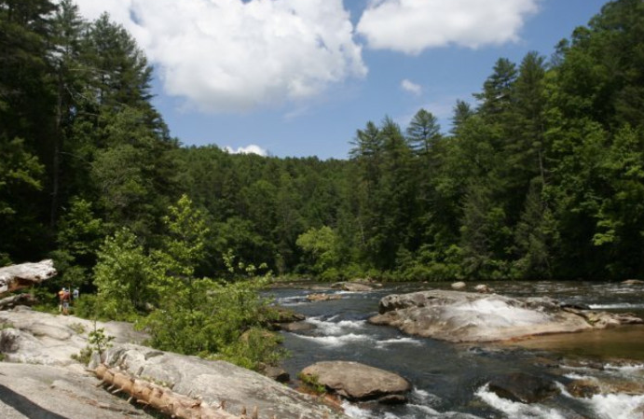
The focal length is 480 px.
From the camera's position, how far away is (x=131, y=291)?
1769 cm

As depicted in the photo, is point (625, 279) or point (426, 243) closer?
point (625, 279)

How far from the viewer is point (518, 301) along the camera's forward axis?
21.4m

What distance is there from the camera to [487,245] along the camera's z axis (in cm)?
5175

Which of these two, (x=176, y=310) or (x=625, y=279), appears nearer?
(x=176, y=310)

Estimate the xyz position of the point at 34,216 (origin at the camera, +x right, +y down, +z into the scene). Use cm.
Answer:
(-1518, 35, 2481)

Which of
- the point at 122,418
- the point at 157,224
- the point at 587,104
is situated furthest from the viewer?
the point at 587,104

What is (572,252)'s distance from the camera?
42872 millimetres

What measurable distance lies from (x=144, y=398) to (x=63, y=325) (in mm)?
7237

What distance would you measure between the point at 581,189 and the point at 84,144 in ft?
129

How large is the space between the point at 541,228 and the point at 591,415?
3683 centimetres

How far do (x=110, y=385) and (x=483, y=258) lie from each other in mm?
45991

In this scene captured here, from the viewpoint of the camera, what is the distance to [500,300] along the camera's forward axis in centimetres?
2112

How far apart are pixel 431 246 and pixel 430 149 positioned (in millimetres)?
13873

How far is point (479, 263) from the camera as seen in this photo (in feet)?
165

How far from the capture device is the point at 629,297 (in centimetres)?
2778

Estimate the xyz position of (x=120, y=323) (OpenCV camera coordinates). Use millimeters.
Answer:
(-6765, 3821, 15864)

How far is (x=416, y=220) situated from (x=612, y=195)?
28.0 m

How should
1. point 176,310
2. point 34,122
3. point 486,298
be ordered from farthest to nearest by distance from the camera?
point 34,122 > point 486,298 > point 176,310

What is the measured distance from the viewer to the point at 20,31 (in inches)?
946

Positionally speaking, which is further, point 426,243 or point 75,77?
point 426,243

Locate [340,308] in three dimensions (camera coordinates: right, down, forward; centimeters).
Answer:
(120, 642, 3120)

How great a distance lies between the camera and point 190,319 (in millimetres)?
13473
